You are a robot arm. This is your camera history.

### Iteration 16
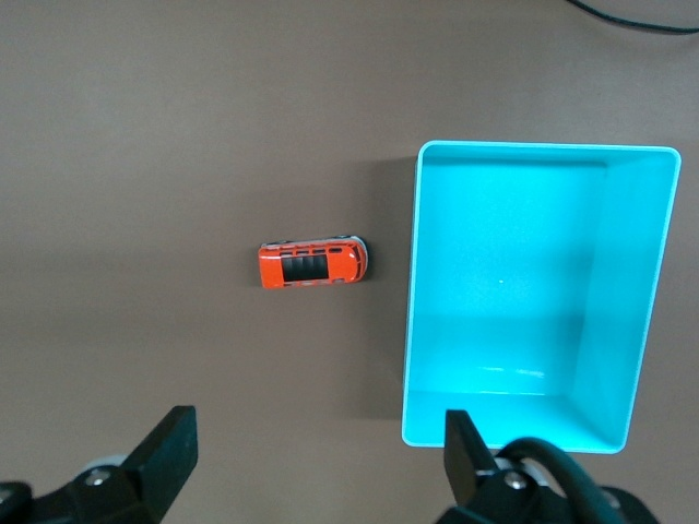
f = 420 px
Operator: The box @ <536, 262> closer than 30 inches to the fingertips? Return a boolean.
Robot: True
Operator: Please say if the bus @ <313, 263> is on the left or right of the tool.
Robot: Left.

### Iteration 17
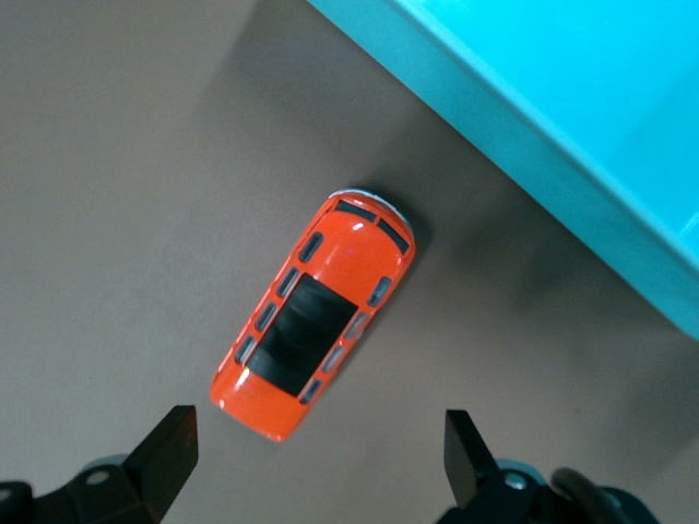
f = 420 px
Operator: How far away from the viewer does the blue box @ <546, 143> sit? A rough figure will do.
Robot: 5 inches.
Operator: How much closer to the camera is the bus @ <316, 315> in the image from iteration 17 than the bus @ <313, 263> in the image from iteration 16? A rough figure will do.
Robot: 11 inches.
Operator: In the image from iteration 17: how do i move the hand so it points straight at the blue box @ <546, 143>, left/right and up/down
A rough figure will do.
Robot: 3 inches to the right and 4 inches up.
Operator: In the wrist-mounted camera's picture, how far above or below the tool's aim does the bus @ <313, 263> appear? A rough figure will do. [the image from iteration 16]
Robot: 1 inch up.
